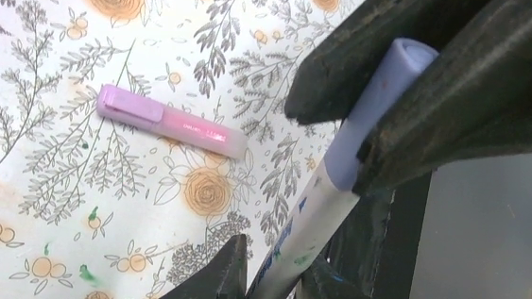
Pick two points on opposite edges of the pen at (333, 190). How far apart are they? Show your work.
True size ~ 1.1 cm
Endpoints: (311, 177), (355, 203)
Size in the image = sqrt((355 - 311)**2 + (203 - 177)**2) = 51 px
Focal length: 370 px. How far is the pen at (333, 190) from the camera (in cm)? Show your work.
Depth = focal length * true size / size in the image = 370 * 1.1 / 51 = 8.0 cm
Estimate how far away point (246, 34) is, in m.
0.34
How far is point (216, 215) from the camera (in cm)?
30.8
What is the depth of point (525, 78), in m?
0.07
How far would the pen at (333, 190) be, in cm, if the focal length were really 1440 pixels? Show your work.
Depth = focal length * true size / size in the image = 1440 * 1.1 / 51 = 31.1 cm
